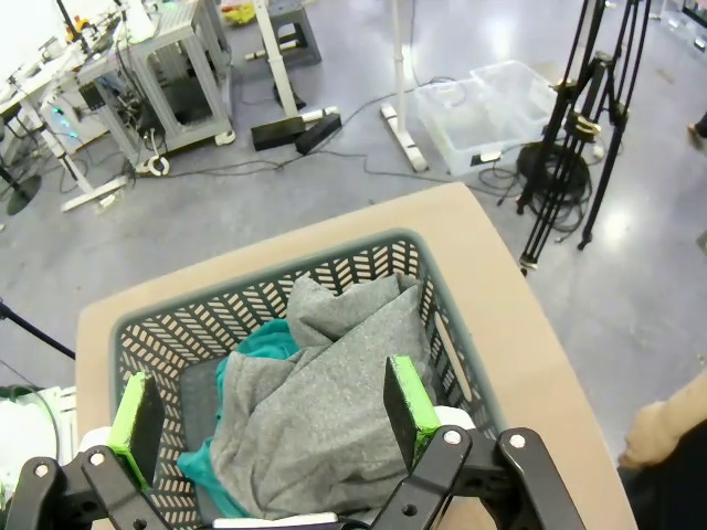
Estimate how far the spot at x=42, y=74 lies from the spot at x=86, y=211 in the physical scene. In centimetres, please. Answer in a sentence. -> My estimate is 77cm.
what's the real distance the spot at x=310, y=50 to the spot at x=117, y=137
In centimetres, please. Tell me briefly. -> Somewhere around 113cm.
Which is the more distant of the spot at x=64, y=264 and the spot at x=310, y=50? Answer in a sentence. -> The spot at x=310, y=50 is farther.
